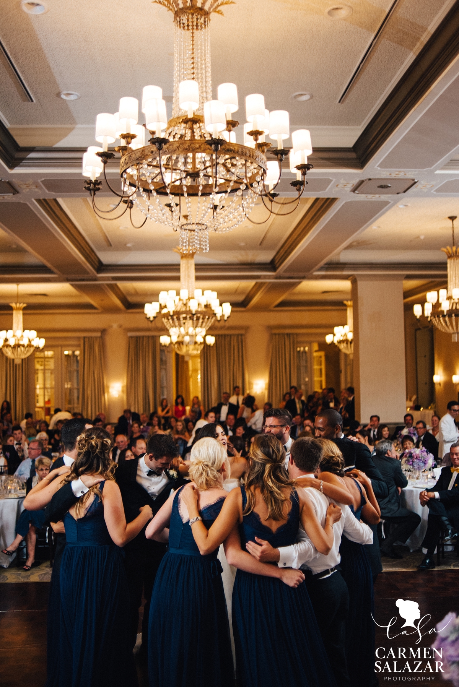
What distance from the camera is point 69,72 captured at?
4875 mm

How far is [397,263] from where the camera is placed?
39.2 ft

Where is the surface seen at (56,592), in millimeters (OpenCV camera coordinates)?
(-974, 1403, 3314)

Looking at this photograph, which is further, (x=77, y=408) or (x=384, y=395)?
(x=77, y=408)

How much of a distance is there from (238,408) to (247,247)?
17.3 ft

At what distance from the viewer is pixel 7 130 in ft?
18.7

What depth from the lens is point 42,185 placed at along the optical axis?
6.50 meters

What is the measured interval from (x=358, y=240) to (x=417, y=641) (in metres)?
7.61

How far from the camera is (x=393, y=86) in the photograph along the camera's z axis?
202 inches

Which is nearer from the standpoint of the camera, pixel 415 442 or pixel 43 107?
pixel 43 107

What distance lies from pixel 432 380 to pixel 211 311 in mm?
9350

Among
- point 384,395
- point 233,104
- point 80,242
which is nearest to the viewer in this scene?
point 233,104

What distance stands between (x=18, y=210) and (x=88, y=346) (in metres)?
10.6

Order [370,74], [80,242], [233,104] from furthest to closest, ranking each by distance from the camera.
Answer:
[80,242]
[370,74]
[233,104]

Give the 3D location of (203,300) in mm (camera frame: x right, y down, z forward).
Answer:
(-424, -694, 9539)

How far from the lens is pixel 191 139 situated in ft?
11.7

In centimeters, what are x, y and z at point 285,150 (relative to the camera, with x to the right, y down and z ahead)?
(35, -123, 374)

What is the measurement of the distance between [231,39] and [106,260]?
307 inches

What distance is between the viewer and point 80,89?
5.13 metres

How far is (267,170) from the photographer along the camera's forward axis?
4.04m

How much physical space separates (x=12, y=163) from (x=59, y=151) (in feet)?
1.66

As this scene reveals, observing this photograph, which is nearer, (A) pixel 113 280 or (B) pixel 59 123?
(B) pixel 59 123

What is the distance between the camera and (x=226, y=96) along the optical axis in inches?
141
